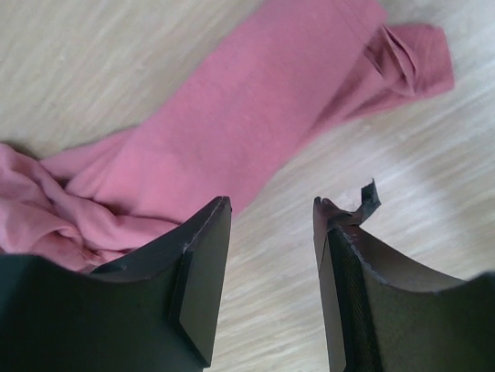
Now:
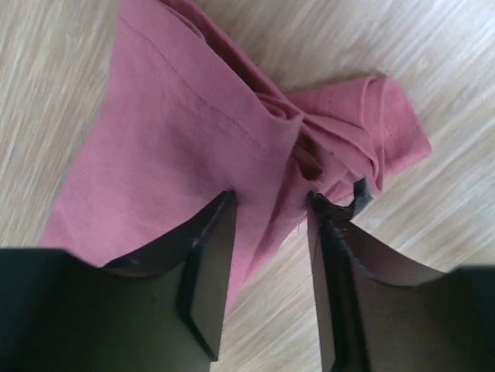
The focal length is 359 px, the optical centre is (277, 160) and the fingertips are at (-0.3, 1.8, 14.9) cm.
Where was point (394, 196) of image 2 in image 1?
[420, 120]
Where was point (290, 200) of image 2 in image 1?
[364, 84]
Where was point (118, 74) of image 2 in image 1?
out of view
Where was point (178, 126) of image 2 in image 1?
[315, 12]
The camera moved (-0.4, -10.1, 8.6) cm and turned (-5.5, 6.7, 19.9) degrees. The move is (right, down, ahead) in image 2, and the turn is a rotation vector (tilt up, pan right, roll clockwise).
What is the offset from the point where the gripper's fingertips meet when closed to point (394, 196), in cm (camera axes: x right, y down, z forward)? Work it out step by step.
In image 1: (420, 120)
Lens distortion: small
With the camera's turn undone = (420, 120) rotated by (5.5, -6.7, -19.9) degrees = (349, 49)
Disparity in y = 49 − 196 = -147 px
Pixels from centre = 49 − 160 = -111 px
Depth = (focal length × move down − pixels from centre × move ahead) ÷ disparity = (359 × (-10.1) − (-111) × 8.6) ÷ (-147) = (-3625.9 − (-954.6)) ÷ (-147) = -2671.3 ÷ (-147) = 18.2 cm
Right of the camera = (x − centre x) × depth ÷ focal length = (394 − 277) × 18.2 ÷ 359 = 5.9 cm
Down from the camera = (y − centre y) × depth ÷ focal length = (196 − 160) × 18.2 ÷ 359 = 1.8 cm
From the fingertips = (right, down, depth) − fingertips = (5.9, 1.8, 18.2) − (-0.3, 1.8, 14.9) = (6.2, 0.0, 3.3) cm
Between the fingers? no
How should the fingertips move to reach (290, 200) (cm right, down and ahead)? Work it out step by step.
In image 1: (364, 84)
Lens distortion: small
With the camera's turn undone = (364, 84) rotated by (5.5, -6.7, -19.9) degrees = (286, 31)
Disparity in y = 31 − 200 = -169 px
Pixels from centre = 31 − 160 = -129 px
Depth = (focal length × move down − pixels from centre × move ahead) ÷ disparity = (359 × (-10.1) − (-129) × 8.6) ÷ (-169) = (-3625.9 − (-1109.4)) ÷ (-169) = -2516.5 ÷ (-169) = 14.9 cm
Right of the camera = (x − centre x) × depth ÷ focal length = (290 − 277) × 14.9 ÷ 359 = 0.5 cm
Down from the camera = (y − centre y) × depth ÷ focal length = (200 − 160) × 14.9 ÷ 359 = 1.7 cm
From the fingertips = (right, down, depth) − fingertips = (0.5, 1.7, 14.9) − (-0.3, 1.8, 14.9) = (0.8, -0.1, 0.0) cm
Between the fingers? yes
